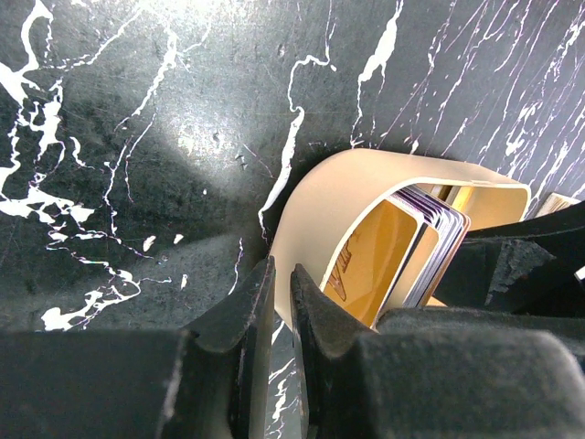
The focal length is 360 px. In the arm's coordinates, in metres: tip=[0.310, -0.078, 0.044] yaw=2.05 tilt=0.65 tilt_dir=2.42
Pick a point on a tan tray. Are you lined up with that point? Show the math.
Tan tray: at (338, 194)
Where the gripper would land if lowered vertically: (248, 233)
Error right in the image ≈ 0.026 m
Error up in the image ≈ 0.028 m
Image right, in the arm's axes = (cos(yaw), sin(yaw)) = (cos(2.05), sin(2.05)) = (-0.461, 0.887)
Image up, in the arm's axes = (-sin(yaw), cos(yaw)) = (-0.887, -0.461)
Move = error right × image right + error up × image up = 0.026 × (-0.461, 0.887) + 0.028 × (-0.887, -0.461) = (-0.037, 0.010) m
Goal = tip + move = (0.310, -0.078) + (-0.037, 0.010) = (0.273, -0.068) m
Length of the move = √((-0.037)² + 0.010²) = 0.038 m
Lined up (within 0.02 m)? 0.038 ≥ 0.02, so no
